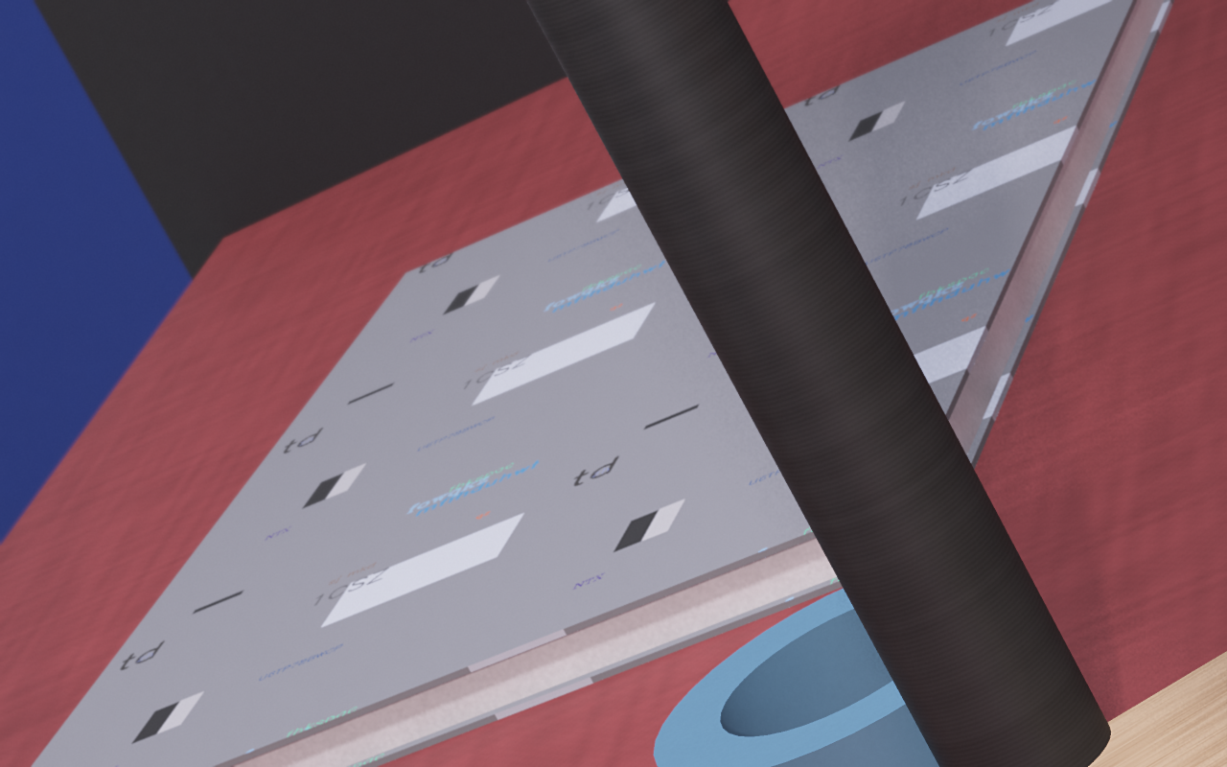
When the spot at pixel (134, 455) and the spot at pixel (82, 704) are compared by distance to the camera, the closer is the spot at pixel (82, 704).
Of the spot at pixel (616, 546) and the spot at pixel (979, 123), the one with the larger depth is the spot at pixel (979, 123).
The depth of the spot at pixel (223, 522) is 32.0 in.
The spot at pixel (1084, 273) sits 28.6 in from the camera.
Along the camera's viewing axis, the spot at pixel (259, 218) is 42.8 in out.
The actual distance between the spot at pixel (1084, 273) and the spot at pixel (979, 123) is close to 3.2 in.
